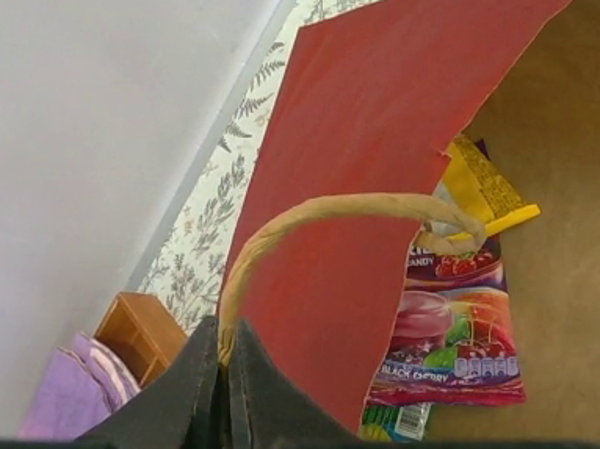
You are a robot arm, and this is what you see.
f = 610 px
[request] How much distance separates the camera from pixel column 94, row 199?
(A) 11.8 inches
(B) 22.8 inches
[reply] (B) 22.8 inches
[request] What's the depth of pixel column 591, row 396 in this frame?
(A) 24.7 inches
(B) 42.2 inches
(C) 14.4 inches
(D) 72.2 inches
[reply] (C) 14.4 inches
[request] Pick the nearer of pixel column 72, row 216 and pixel column 558, row 168.
(A) pixel column 72, row 216
(B) pixel column 558, row 168
[reply] (B) pixel column 558, row 168
[request] pixel column 469, row 144 vs pixel column 202, row 230, which is further away
(A) pixel column 469, row 144
(B) pixel column 202, row 230
[reply] (B) pixel column 202, row 230
